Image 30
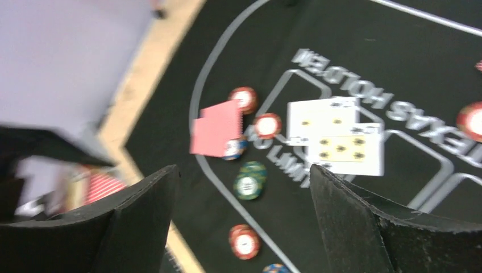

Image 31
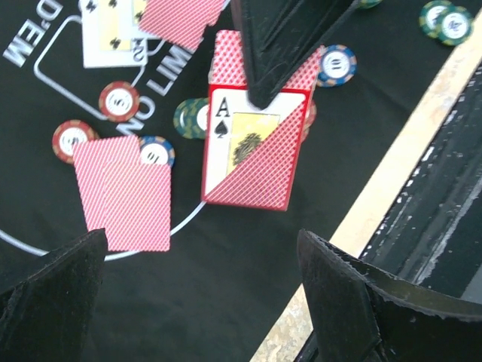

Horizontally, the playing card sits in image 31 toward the left.
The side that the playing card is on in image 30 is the right.
